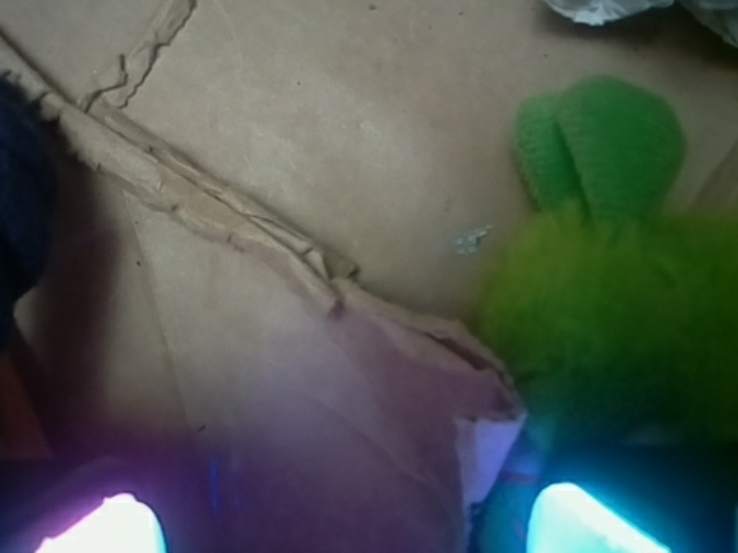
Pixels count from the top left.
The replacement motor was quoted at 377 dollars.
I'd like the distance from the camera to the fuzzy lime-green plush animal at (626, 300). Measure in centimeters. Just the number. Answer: 8.6
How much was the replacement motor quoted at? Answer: 377 dollars
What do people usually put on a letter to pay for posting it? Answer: A postage stamp
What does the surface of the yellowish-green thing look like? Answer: It looks fuzzy, like soft fur.
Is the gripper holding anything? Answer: No, nothing is held between the two glowing tips at the bottom.
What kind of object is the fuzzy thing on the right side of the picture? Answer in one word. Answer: Toy
